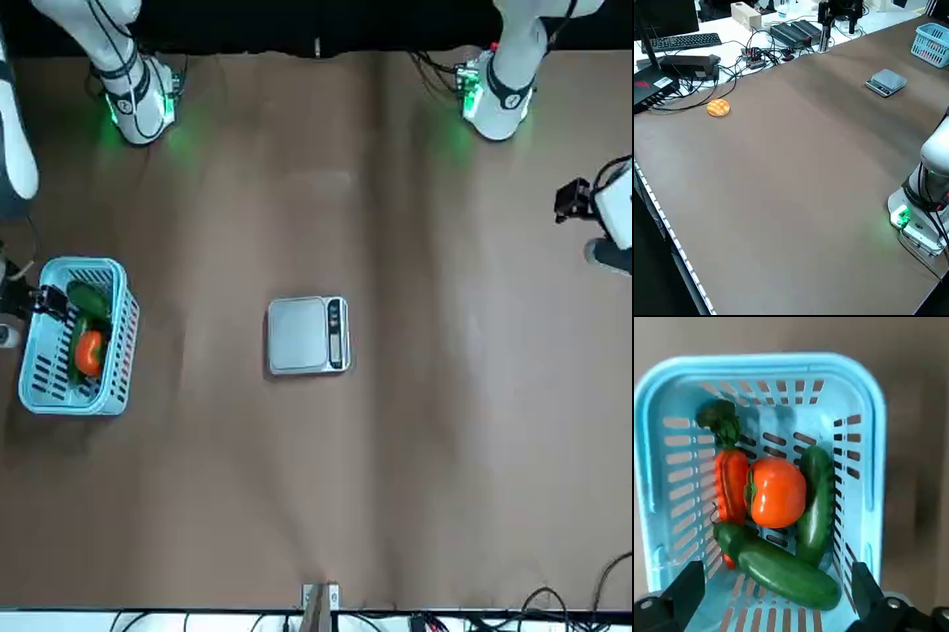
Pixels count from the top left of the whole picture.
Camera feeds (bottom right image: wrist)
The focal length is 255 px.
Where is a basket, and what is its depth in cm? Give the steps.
Location: (871, 449)
Edge pixels: (637, 492), (883, 492)
Apparent size = 883 - 637 = 246 px
True size ≈ 19.7 cm
Depth = focal length * true size / apparent size = 255 * 19.7 / 246 = 20.4 cm
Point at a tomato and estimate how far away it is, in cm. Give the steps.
Location: (776, 493)
Edge pixels: (775, 457), (775, 528)
Apparent size = 528 - 457 = 71 px
True size ≈ 8.0 cm
Depth = focal length * true size / apparent size = 255 * 8.0 / 71 = 28.7 cm
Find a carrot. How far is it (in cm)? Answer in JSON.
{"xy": [730, 487], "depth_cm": 31.6}
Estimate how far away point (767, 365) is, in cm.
19.1
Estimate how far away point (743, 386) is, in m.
0.237
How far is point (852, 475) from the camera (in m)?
0.240
